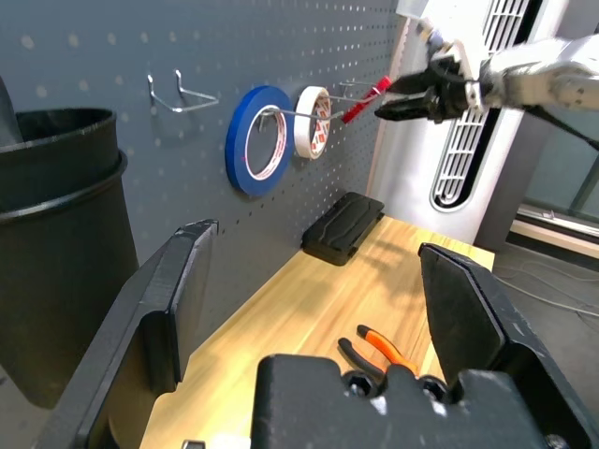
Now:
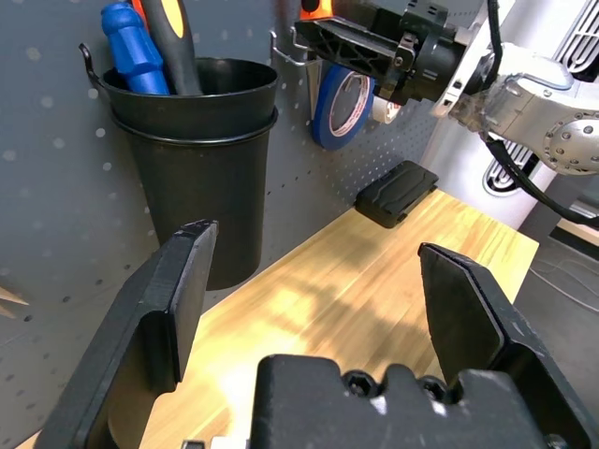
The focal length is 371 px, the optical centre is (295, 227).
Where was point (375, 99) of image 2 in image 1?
[296, 135]
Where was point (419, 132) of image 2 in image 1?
[356, 162]
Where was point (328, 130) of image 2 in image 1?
[248, 174]
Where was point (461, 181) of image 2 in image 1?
[408, 204]
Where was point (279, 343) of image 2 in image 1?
[231, 424]
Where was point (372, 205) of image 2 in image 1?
[320, 244]
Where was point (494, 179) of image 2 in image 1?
[440, 196]
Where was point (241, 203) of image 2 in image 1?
[98, 284]
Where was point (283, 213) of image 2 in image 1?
[215, 272]
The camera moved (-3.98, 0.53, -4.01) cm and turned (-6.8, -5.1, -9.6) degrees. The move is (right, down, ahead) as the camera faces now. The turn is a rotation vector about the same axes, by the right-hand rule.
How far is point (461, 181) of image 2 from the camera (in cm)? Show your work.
Same point in image 1: (408, 204)
Lens distortion: small
Corrected for the turn = (408, 204) rotated by (6.8, 5.1, 9.6) degrees = (453, 181)
Parallax in x = 453 − 461 = -8 px, too small to triangulate
Estimated depth ≈ 107.2 cm
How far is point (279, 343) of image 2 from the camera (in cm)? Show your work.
Same point in image 1: (231, 424)
Lens distortion: small
Corrected for the turn = (231, 424) rotated by (6.8, 5.1, 9.6) degrees = (241, 359)
Parallax in x = 241 − 279 = -38 px
Pixels from centre = 241 − 295 = -54 px
Depth = (focal length × move right − pixels from centre × move ahead) ÷ parallax = (371 × (-3.98) − (-54) × (-4.01)) ÷ (-38) = (-1476.58 − 216.54) ÷ (-38) = -1693.12 ÷ (-38) = 44.6 cm
